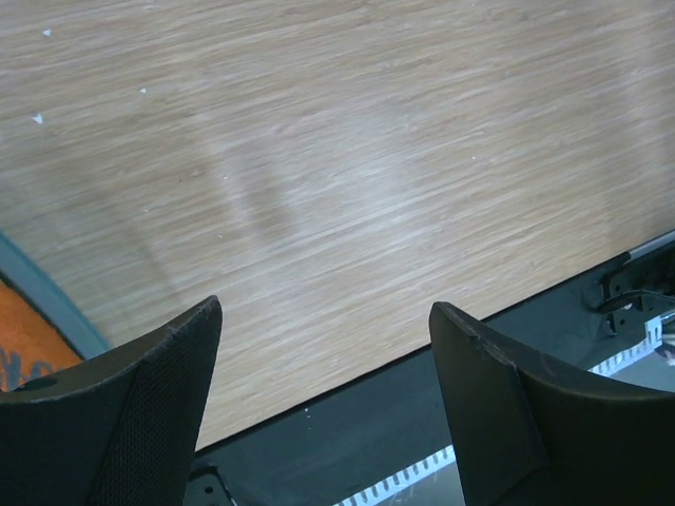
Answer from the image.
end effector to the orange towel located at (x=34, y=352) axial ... 3.2 centimetres
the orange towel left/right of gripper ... left
